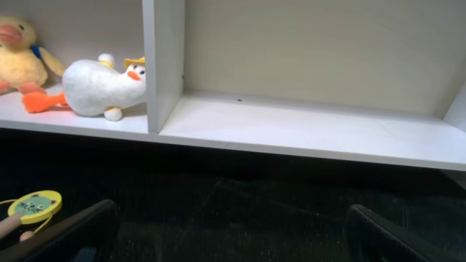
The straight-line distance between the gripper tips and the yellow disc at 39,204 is 29.5 cm.
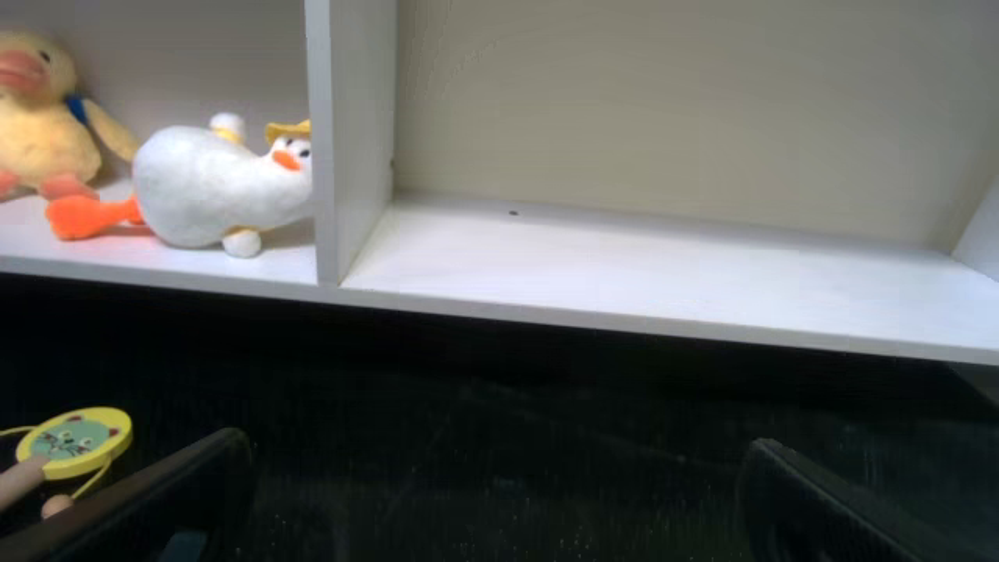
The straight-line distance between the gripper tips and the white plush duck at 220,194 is 27.2 cm.
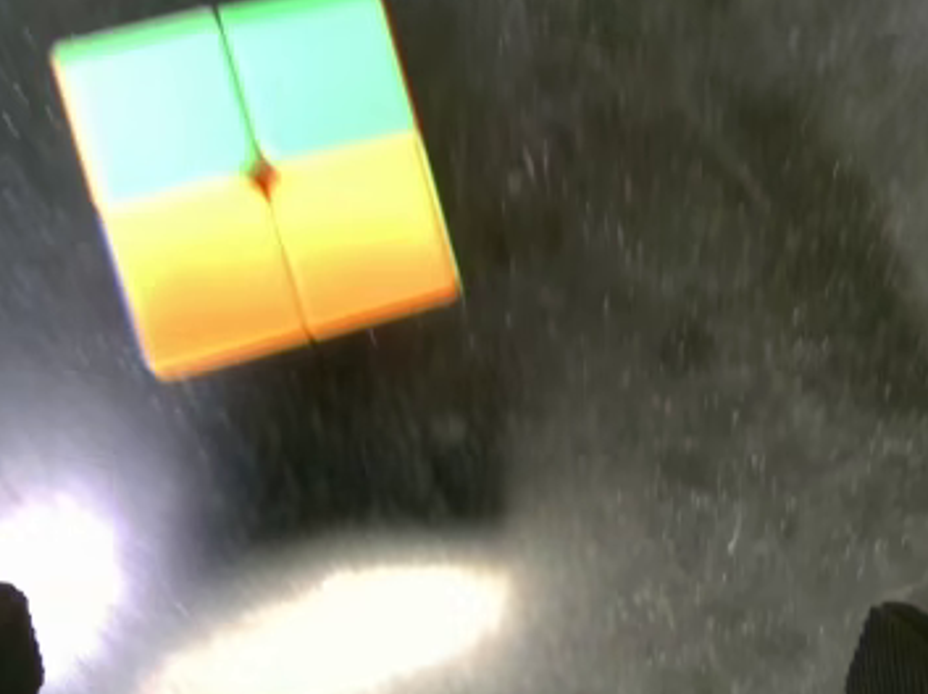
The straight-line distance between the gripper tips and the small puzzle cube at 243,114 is 8.3 cm.
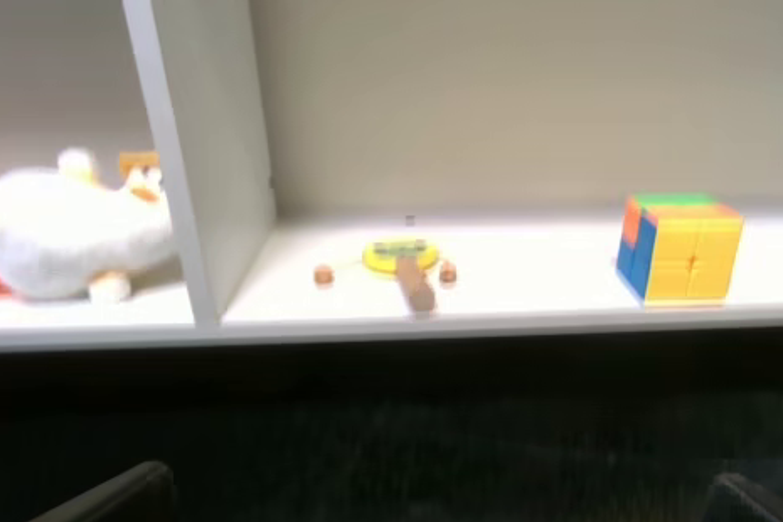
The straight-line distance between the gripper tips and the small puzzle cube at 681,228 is 25.7 cm.
